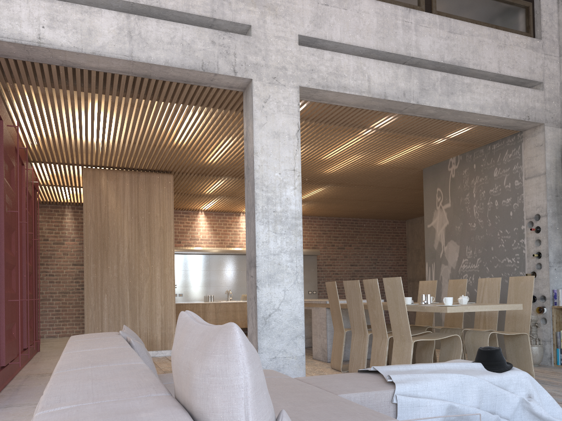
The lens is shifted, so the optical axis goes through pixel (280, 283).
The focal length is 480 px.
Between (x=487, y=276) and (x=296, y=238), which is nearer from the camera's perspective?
(x=296, y=238)

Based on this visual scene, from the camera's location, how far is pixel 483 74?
6.20m

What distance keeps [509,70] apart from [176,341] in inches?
260

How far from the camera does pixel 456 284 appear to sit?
6577 mm

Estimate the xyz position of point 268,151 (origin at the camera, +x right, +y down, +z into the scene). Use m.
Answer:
(-0.13, -1.37, 4.99)

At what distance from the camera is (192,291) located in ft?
39.8

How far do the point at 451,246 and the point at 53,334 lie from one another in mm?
9020

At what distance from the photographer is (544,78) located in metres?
6.48

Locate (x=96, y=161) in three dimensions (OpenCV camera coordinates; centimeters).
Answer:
(-300, -198, 783)

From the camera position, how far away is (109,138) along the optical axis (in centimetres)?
673

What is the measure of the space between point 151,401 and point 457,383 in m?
2.49

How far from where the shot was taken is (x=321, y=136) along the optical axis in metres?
6.80

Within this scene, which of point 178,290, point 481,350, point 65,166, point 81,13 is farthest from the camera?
point 178,290

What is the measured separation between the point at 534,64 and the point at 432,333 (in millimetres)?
4038

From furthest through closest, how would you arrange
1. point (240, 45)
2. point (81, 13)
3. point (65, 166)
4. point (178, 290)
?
1. point (178, 290)
2. point (65, 166)
3. point (240, 45)
4. point (81, 13)

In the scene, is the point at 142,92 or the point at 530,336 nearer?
the point at 142,92

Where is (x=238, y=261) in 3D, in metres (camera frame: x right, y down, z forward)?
(-1.11, -0.57, 12.60)

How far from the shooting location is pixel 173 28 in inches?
183

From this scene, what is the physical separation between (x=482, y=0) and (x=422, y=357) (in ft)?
15.4

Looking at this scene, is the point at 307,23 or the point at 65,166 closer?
the point at 307,23

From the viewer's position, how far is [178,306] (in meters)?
11.4

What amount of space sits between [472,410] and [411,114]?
13.8ft

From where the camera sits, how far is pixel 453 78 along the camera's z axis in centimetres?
590
